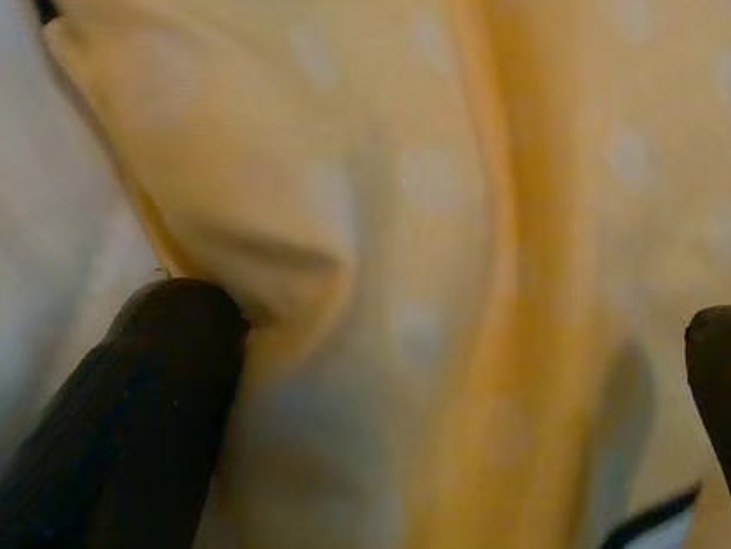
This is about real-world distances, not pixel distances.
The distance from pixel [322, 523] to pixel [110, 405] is 36 millimetres.
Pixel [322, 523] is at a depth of 92 millimetres.
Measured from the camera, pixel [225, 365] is 92 millimetres away.
